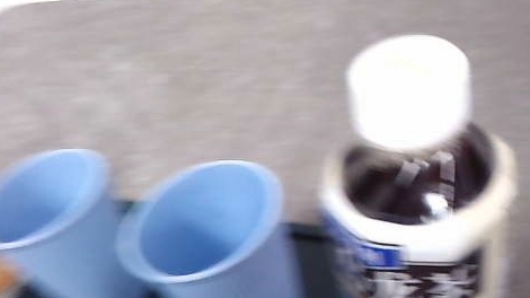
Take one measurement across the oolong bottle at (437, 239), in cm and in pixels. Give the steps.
True span ≈ 5.9 cm
Edges: (327, 230), (506, 246)
Apparent span = √((506 − 327)² + (246 − 230)²) = 180 px
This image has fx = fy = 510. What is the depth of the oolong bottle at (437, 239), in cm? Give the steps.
Distance from the camera = focal length × true span / apparent span = 510 × 5.9 / 180 = 16.7 cm
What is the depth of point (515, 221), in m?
0.334
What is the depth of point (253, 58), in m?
0.556
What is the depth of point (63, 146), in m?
0.533
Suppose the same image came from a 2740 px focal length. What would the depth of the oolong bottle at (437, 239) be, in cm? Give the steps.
Distance from the camera = focal length × true span / apparent span = 2740 × 5.9 / 180 = 89.8 cm
